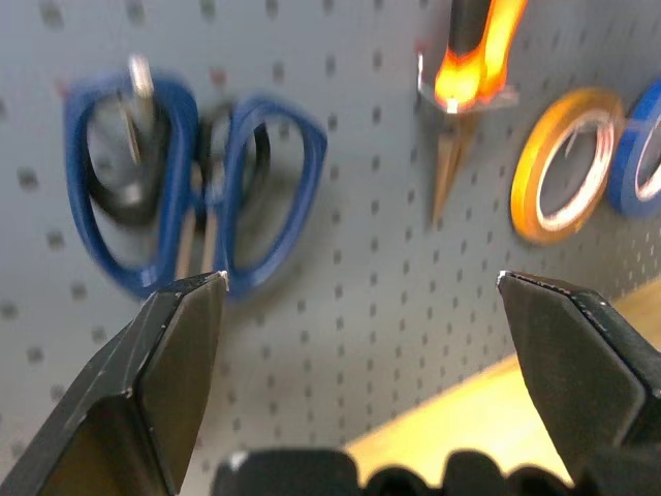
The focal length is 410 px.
(1) How far off is the blue-handled scissors at x=180, y=207 from whoever took this picture, in millimetres?
Solution: 135
(2) Which has the lower depth value, the point at x=142, y=358 or the point at x=156, y=274?
Solution: point at x=142, y=358
(3) How long would a straight line from the blue-handled scissors at x=180, y=207 to the point at x=53, y=97 be, in millimetres?
Solution: 57
